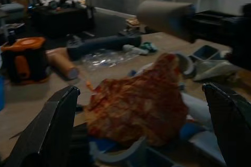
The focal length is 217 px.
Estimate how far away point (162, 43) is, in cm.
64.9
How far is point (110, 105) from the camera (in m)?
0.299
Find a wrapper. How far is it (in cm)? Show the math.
Position in the image: (139, 107)
Edge pixels: (85, 114), (181, 95)
Apparent size = √((181 - 85)² + (114 - 95)²) = 98 px
Physical size ≈ 14.3 cm
Depth = focal length · physical size / apparent size = 217 · 14.3 / 98 = 31.7 cm
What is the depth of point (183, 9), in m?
0.275
